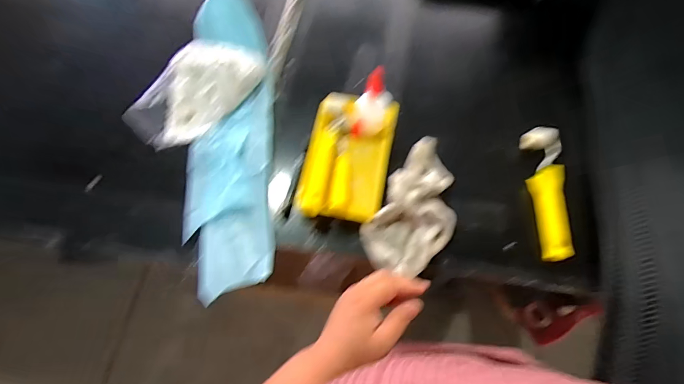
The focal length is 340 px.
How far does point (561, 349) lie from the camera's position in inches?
40.73

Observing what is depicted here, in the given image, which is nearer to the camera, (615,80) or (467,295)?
(615,80)

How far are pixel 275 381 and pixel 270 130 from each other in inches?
14.72

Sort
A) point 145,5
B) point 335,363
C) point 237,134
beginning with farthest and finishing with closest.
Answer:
point 145,5, point 237,134, point 335,363

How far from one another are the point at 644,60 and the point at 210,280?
2.539 feet

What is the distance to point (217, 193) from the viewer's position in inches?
20.80

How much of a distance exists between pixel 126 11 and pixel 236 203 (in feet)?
1.559

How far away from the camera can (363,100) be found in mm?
520

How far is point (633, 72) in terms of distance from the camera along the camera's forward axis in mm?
575

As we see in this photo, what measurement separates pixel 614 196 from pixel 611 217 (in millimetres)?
34

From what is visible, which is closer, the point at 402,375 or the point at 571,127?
the point at 402,375

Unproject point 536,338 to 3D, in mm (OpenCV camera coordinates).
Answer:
(614, 465, 1077)

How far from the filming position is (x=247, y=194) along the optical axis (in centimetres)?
52.8

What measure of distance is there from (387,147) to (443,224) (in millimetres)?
149

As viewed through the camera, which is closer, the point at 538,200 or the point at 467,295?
the point at 538,200

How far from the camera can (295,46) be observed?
0.652m

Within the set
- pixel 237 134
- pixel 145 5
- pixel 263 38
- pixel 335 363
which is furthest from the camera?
pixel 145 5

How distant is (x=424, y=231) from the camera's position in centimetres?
47.2

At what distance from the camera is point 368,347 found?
0.350 metres

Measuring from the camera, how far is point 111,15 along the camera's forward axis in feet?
2.066

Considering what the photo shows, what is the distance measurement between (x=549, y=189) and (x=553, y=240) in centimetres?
7.6

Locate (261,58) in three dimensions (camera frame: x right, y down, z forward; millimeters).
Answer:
(-146, -243, 620)

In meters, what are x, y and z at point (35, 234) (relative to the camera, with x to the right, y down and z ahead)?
(-0.506, 0.070, 0.562)
